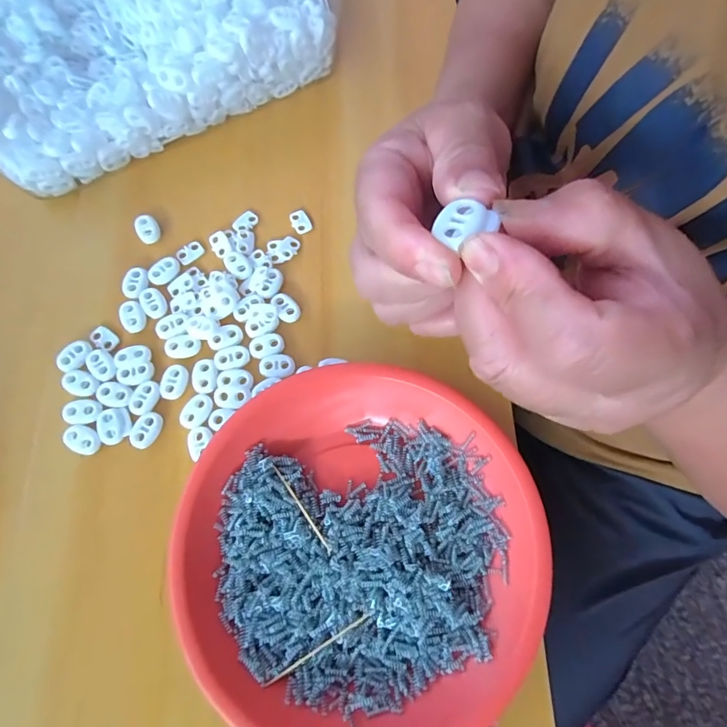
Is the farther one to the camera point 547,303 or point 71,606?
point 71,606

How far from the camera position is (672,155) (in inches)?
7.30

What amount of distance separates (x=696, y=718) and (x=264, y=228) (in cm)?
97.2

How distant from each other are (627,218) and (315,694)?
0.816 feet

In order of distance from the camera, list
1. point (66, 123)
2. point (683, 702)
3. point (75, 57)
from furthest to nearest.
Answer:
point (683, 702)
point (75, 57)
point (66, 123)

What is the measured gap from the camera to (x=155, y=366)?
0.277m

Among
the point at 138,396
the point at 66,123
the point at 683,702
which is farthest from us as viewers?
the point at 683,702

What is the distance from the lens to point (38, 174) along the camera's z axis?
28.8 cm

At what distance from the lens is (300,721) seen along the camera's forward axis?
0.207m

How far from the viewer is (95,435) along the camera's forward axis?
0.262 meters

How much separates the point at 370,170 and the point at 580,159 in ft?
0.429

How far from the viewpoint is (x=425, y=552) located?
0.240 meters

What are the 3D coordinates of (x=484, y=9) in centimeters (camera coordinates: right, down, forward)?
(7.4, -21.6, 26.3)

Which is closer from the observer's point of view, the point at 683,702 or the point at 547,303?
the point at 547,303

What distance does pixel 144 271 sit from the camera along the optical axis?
294 mm

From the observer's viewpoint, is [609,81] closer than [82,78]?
Yes

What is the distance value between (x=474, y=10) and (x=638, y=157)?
0.500 feet

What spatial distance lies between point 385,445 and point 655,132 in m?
0.205

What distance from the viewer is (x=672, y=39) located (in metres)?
0.175

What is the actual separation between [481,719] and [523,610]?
0.052 meters

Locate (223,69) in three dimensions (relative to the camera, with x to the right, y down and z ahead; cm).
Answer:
(-9.5, -19.9, 29.1)

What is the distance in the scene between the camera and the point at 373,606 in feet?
0.752

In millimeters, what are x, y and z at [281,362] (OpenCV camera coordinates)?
(-53, -1, 276)
